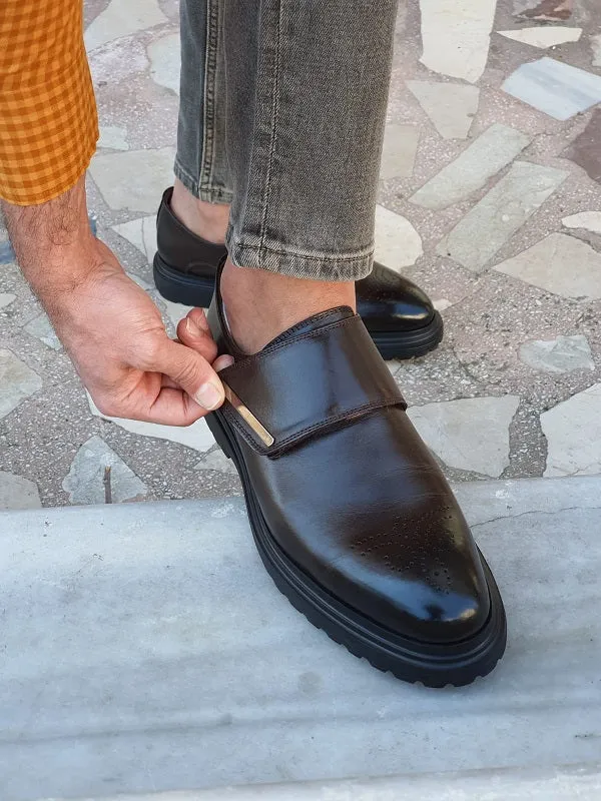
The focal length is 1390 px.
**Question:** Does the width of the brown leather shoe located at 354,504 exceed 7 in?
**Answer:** No.

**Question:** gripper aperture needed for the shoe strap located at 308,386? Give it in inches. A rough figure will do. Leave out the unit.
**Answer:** 3

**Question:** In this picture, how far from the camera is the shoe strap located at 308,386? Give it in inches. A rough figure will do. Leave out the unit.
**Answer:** 37

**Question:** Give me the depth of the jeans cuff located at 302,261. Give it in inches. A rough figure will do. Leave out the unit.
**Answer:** 37

